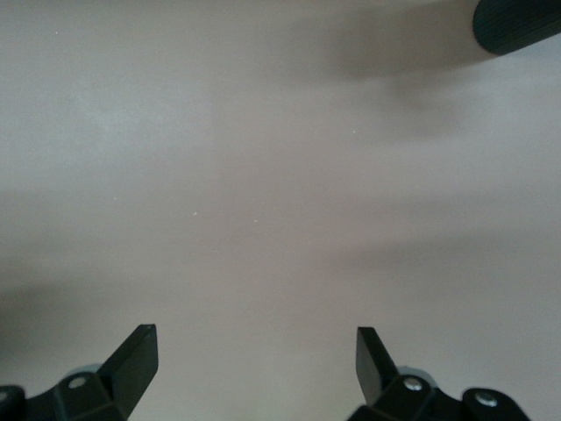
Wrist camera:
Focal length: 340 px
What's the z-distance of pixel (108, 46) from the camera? 50 cm
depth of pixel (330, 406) 63 cm
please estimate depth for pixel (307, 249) 57 cm
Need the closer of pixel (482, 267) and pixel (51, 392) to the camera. pixel (51, 392)
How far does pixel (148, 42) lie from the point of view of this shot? 50 cm
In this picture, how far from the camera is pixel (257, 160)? 54 cm
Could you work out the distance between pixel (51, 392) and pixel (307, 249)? 47 cm
